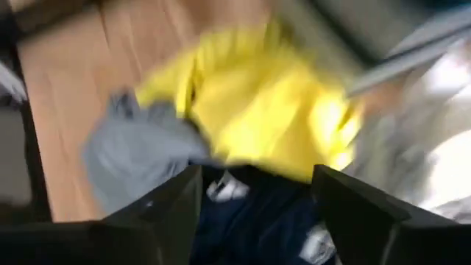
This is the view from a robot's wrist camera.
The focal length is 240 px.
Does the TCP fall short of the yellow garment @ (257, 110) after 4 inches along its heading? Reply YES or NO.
YES
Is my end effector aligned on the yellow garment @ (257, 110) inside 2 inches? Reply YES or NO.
YES
